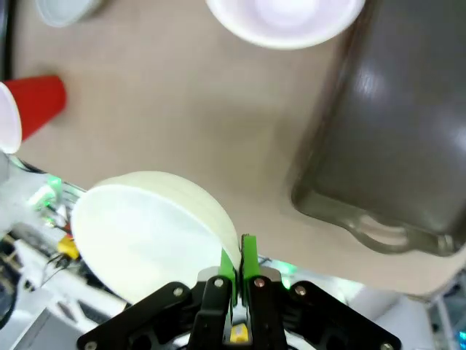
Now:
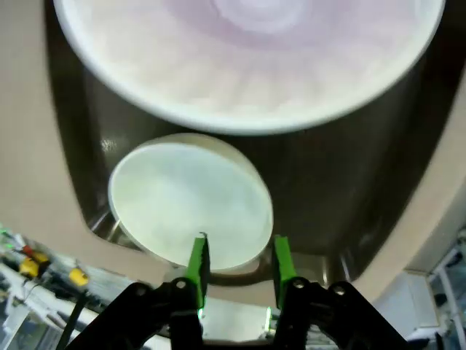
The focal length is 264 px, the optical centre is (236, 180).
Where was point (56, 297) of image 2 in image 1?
[87, 283]
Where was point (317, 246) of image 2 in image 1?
[441, 226]
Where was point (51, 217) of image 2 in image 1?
[204, 186]
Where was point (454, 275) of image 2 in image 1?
[449, 305]
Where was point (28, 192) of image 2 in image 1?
[187, 153]
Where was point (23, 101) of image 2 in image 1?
[255, 56]
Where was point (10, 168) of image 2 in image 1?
[172, 122]
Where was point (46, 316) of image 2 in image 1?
[58, 304]
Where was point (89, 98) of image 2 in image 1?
[349, 81]
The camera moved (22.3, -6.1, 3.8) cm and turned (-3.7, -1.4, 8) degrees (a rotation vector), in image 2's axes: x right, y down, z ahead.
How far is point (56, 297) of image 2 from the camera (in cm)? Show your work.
In image 1: (87, 283)
Lens distortion: too large to triangulate
Depth by eye: about 73.3 cm
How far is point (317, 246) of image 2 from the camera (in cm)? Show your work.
In image 1: (441, 226)
Lens distortion: too large to triangulate
Depth by eye: about 25.0 cm
